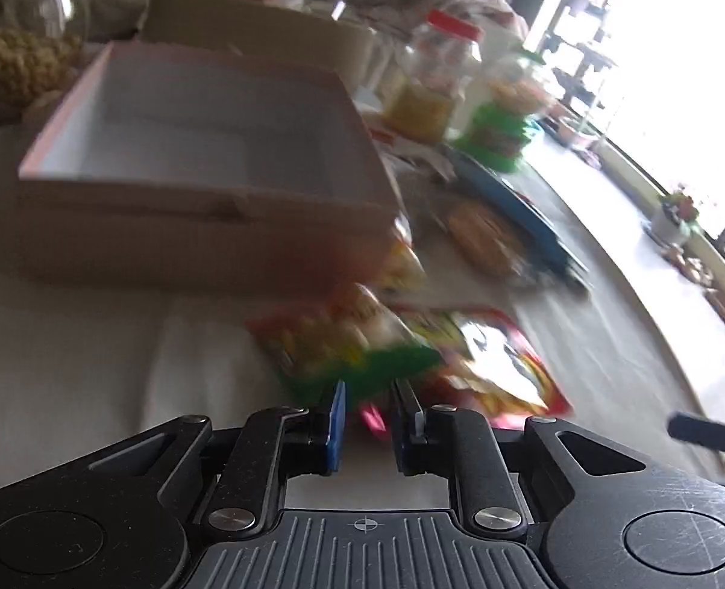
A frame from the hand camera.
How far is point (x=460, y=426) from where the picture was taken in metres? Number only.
0.094
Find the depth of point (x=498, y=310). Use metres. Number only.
0.306
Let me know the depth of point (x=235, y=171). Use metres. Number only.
0.318
